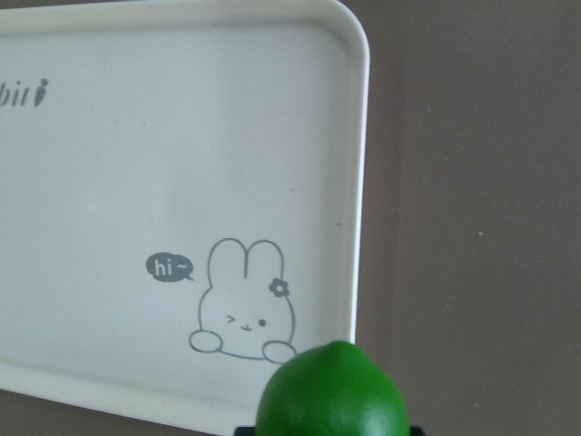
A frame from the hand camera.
> Is the spot at pixel (132, 416) or is the green lemon at (332, 395) the farther one from the camera? Answer in a sentence.
The spot at pixel (132, 416) is deeper.
> Distance of the spot at pixel (187, 187) from the lens? Tell me briefly.
Looks like 230 mm.
> How much distance separates the camera from the spot at pixel (227, 154)? Tell me briefly.
Around 225 mm.
> From the camera, how far is the spot at pixel (286, 269)? Tell me briefly.
217 mm.
